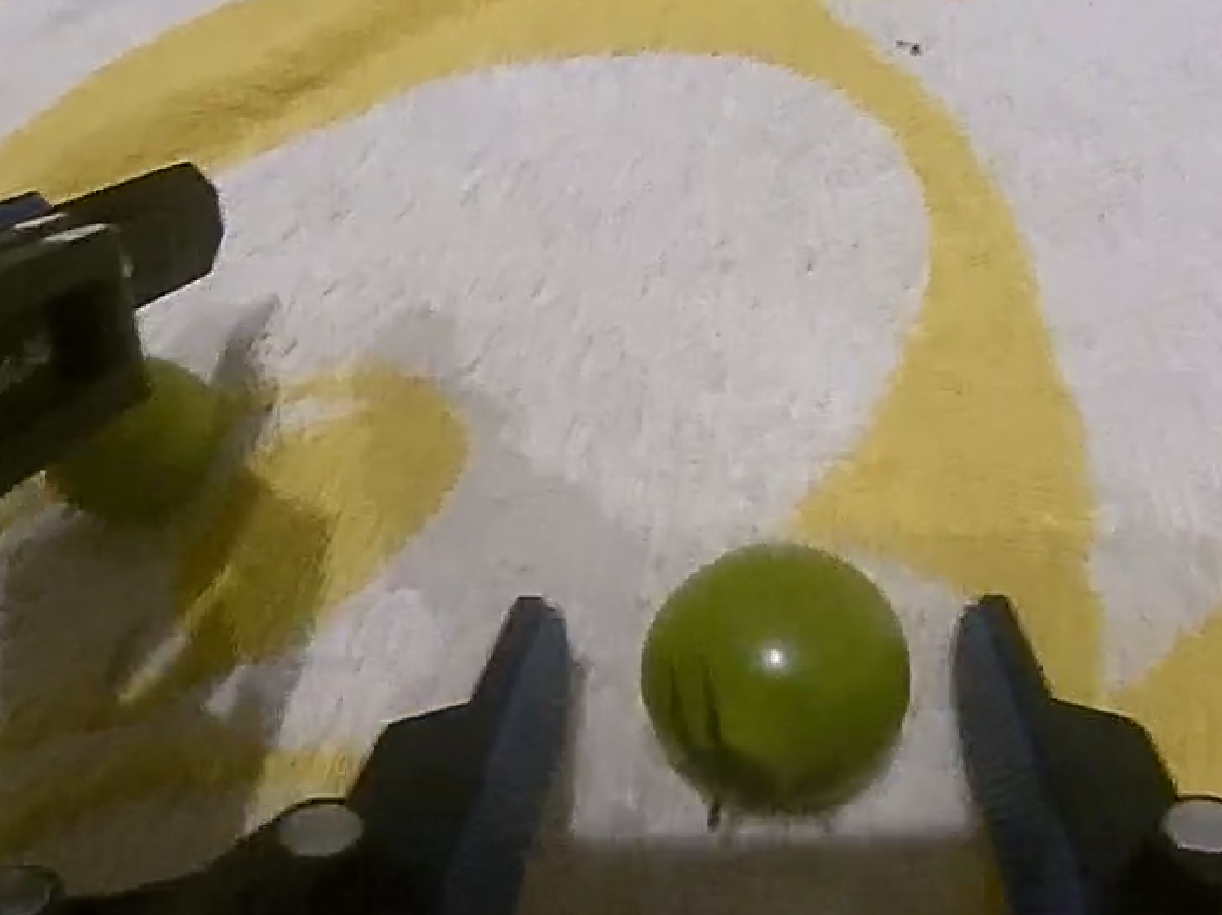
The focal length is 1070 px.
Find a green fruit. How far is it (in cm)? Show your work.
Position in the image: (778, 660)
Endpoints: (641, 679), (909, 679)
Span in the image = 909 − 641 = 268 px
True span ≈ 2.8 cm
Distance from the camera = focal length × true span / span in the image = 1070 × 2.8 / 268 = 11.2 cm
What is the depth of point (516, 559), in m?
0.14
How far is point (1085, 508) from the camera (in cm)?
13.5
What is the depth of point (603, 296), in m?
0.17
